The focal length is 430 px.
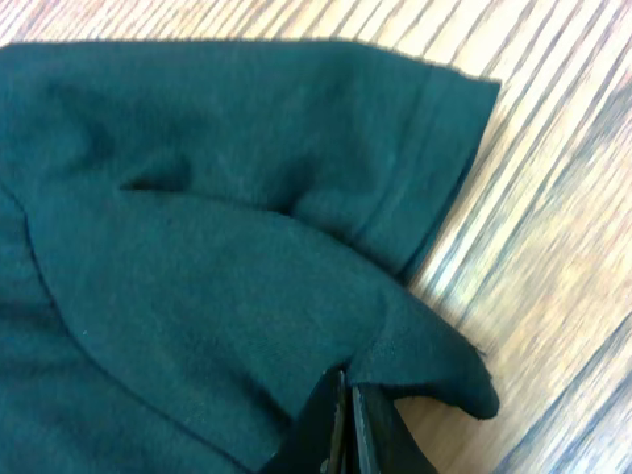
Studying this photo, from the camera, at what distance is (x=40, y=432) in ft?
0.403

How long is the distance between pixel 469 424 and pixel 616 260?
55mm

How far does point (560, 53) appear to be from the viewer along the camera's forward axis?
0.116m

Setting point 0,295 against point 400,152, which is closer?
point 400,152

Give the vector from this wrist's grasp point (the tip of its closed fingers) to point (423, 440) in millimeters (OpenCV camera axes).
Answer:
(20, 16, 9)

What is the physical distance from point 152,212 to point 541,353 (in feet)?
0.370

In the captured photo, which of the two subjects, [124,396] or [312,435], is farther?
[124,396]

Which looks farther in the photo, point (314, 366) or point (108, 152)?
point (108, 152)

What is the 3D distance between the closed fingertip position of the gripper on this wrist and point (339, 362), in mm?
15

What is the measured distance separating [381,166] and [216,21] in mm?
86

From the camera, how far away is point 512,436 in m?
0.098

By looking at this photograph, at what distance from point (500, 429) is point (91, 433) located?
10.7 centimetres

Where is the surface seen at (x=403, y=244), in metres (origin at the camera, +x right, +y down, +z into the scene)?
(0.024, 0.002, 0.113)

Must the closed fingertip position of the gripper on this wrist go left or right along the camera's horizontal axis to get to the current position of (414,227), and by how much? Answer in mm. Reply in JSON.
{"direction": "right", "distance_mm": 19}

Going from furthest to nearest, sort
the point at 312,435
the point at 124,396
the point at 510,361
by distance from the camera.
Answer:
the point at 124,396
the point at 510,361
the point at 312,435

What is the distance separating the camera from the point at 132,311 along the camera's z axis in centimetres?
12.6

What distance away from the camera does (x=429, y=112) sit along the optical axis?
115 mm

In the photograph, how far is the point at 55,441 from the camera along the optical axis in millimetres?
121

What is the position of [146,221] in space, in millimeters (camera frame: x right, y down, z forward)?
(-49, -4, 128)

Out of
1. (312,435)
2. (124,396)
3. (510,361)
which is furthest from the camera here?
(124,396)

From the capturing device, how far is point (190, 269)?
0.402 ft

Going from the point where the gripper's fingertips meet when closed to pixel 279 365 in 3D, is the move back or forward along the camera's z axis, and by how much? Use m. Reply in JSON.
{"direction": "forward", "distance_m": 0.019}

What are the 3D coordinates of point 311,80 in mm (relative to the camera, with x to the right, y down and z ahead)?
(-1, -43, 119)

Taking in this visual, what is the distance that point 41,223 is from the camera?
141 mm

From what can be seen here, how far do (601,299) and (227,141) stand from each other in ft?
0.352

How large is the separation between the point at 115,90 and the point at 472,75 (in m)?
0.105

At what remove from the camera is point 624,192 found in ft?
0.338
